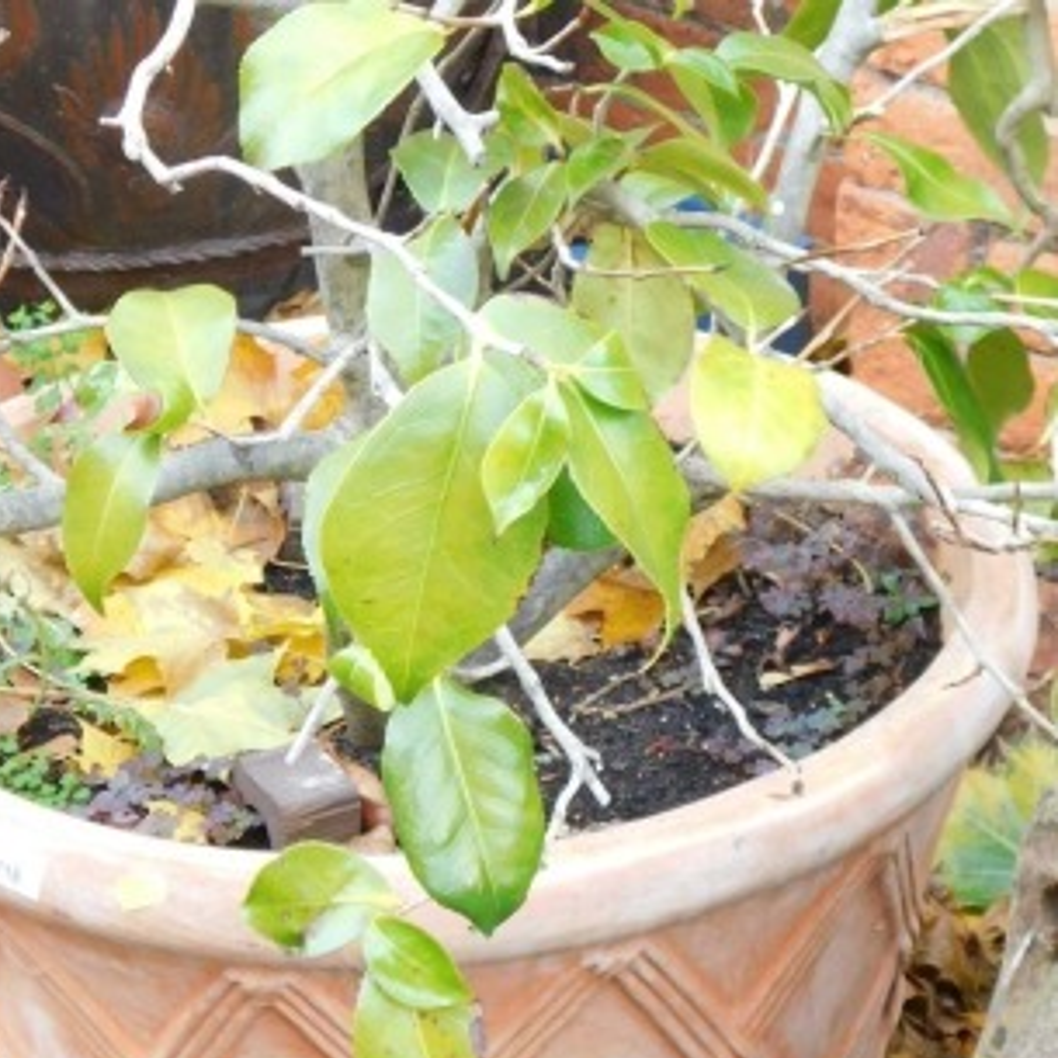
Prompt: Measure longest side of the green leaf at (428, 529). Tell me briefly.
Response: In real life, the green leaf at (428, 529) is about 4.1 in long.

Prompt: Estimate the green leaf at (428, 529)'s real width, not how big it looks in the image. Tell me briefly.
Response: The green leaf at (428, 529) has a width of 2.7 in.

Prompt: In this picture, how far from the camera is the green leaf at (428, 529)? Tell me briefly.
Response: Looking through the camera, the green leaf at (428, 529) is about 42.6 in away.

